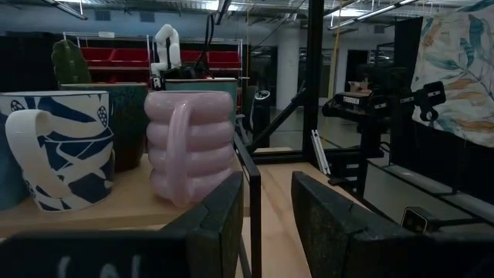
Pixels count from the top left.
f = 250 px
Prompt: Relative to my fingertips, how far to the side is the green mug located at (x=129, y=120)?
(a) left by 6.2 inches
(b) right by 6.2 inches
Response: (a)

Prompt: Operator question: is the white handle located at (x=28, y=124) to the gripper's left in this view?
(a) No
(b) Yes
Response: (b)

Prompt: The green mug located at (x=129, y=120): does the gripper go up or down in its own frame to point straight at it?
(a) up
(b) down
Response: (b)

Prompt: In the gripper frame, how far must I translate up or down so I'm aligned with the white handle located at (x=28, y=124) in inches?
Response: Up by 0.2 inches

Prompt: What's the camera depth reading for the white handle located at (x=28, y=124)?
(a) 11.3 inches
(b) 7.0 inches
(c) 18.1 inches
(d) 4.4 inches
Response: (b)

